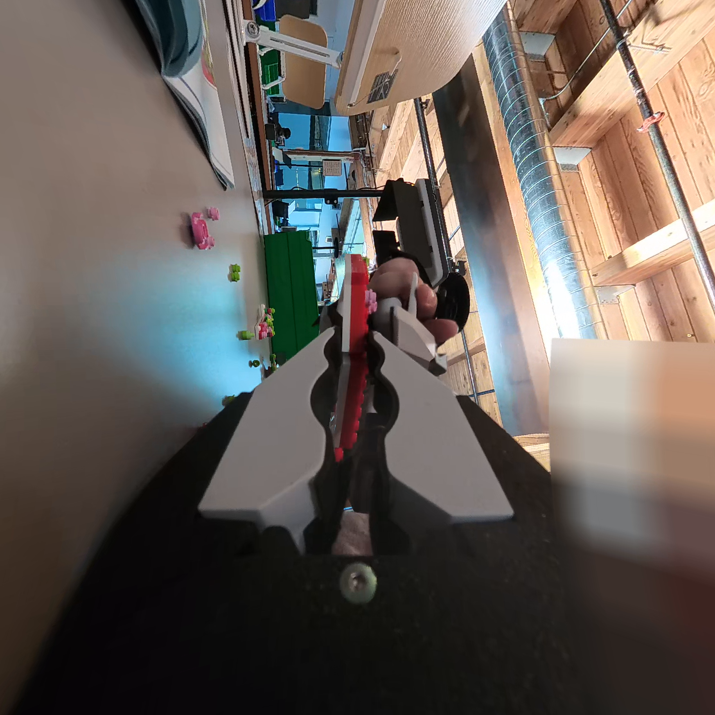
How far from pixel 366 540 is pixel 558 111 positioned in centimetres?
409.5

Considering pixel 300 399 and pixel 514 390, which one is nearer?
pixel 300 399

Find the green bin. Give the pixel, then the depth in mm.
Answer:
[291,298], 676 mm

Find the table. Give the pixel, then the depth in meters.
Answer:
[80,313], 0.061 meters

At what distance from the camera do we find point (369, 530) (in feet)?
0.889

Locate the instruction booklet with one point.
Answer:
(206, 110)

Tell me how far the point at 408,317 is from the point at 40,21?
0.480 feet

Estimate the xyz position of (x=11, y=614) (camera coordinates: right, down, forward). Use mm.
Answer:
(-47, 35, 41)

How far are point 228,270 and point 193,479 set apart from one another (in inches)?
7.56

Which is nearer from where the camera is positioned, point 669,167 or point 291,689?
point 291,689

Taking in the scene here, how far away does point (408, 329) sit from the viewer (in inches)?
6.63

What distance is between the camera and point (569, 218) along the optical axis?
7.233 ft

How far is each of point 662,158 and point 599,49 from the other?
5.390 ft

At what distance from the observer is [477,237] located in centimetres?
278.4

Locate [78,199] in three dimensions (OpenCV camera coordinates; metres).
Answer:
(-0.057, -0.032, 0.064)

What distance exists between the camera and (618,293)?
253.5 cm

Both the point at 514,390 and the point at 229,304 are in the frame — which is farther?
the point at 514,390

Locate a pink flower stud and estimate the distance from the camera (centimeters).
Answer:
(371,299), 14.8 centimeters

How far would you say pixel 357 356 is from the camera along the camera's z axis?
0.141 meters

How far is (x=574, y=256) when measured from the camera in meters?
2.129

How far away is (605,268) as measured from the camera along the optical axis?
229.2cm
